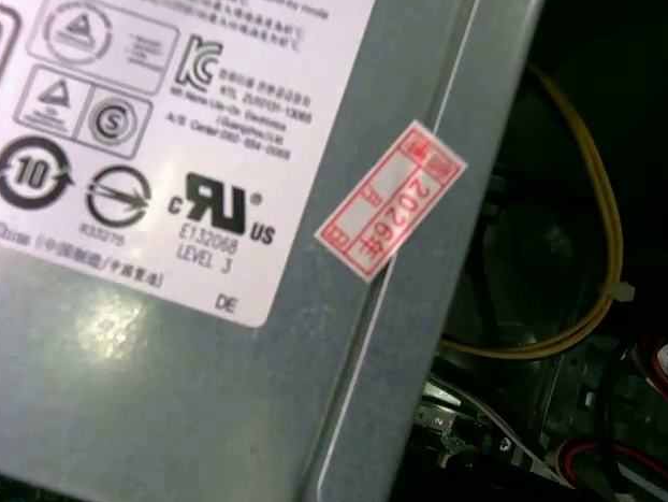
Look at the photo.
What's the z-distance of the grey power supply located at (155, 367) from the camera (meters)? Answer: 0.039 m
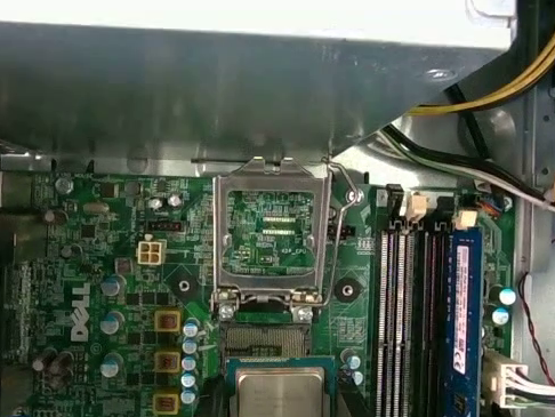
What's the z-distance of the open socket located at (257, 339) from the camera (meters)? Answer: 0.204 m
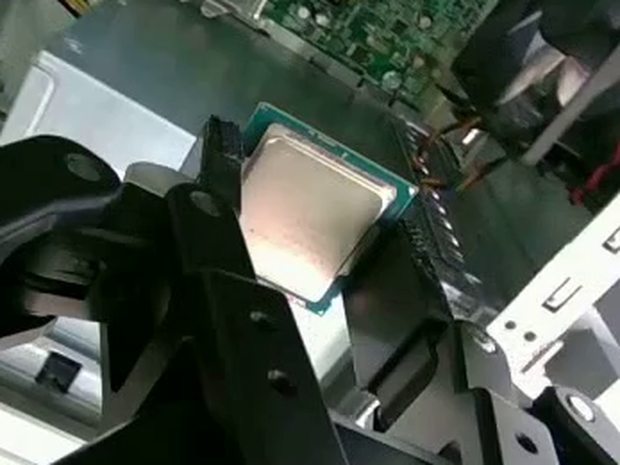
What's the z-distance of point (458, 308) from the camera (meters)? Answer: 0.209 m
